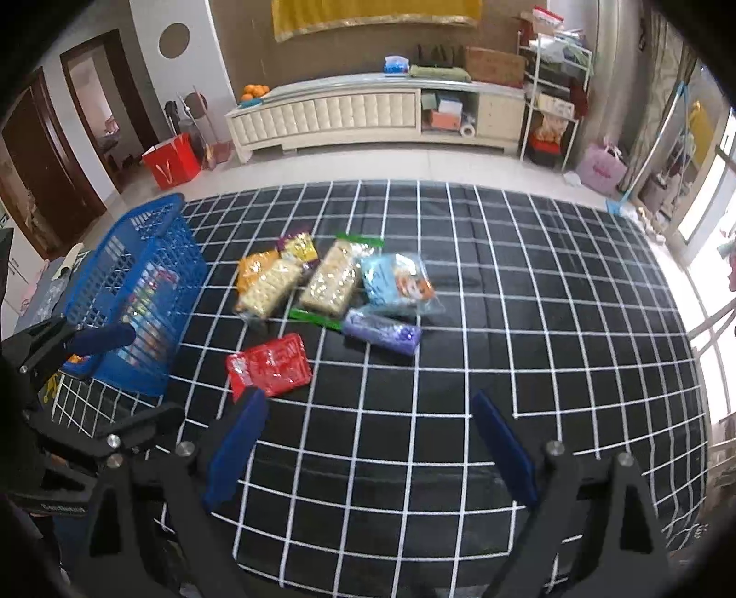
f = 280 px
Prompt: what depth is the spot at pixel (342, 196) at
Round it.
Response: about 43 centimetres

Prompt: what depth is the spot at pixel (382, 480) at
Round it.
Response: about 21 centimetres

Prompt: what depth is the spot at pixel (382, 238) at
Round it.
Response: about 37 centimetres

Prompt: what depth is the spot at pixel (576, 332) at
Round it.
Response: about 26 centimetres

